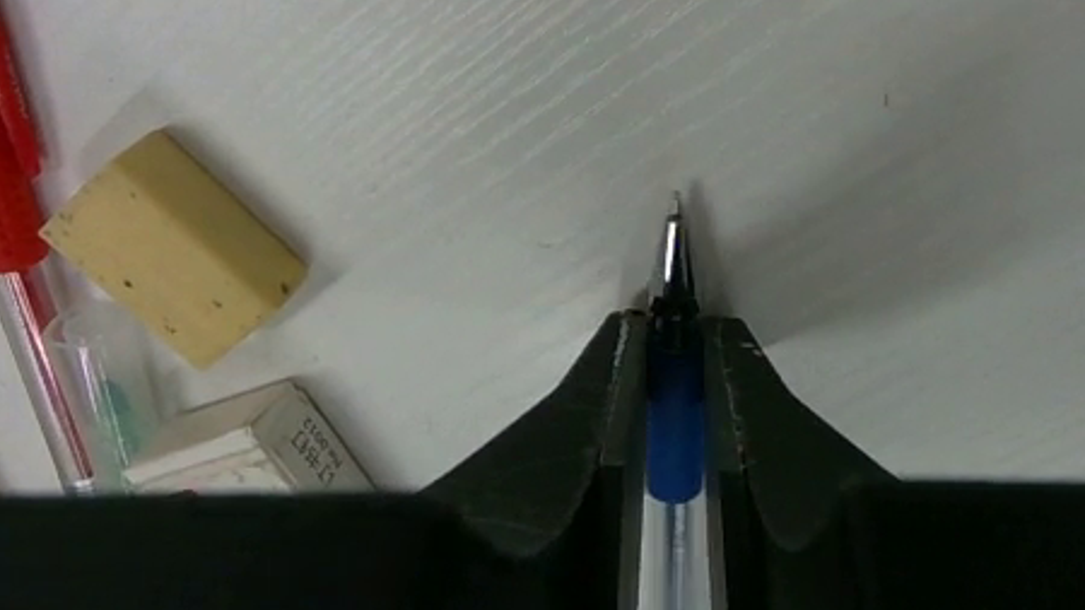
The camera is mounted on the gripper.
Can the hand, opened 80 mm, get around the beige eraser near column 150, row 227? Answer: yes
Range to the white boxed eraser near column 259, row 440? I need it in millimetres. Answer: 153
Could you tell me how far apart the white boxed eraser near column 259, row 440 and the beige eraser near column 150, row 227 really are? I need it in millimetres. Answer: 39
